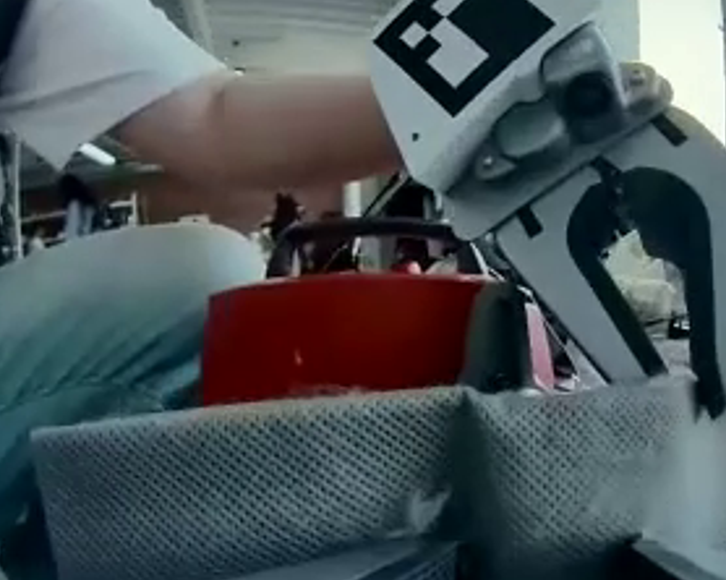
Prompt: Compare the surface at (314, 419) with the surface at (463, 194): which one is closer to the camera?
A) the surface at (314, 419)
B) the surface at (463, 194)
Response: A) the surface at (314, 419)

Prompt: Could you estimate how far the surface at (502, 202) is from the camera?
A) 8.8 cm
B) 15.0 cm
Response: B) 15.0 cm

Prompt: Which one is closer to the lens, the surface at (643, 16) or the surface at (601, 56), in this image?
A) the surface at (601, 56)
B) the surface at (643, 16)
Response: A) the surface at (601, 56)

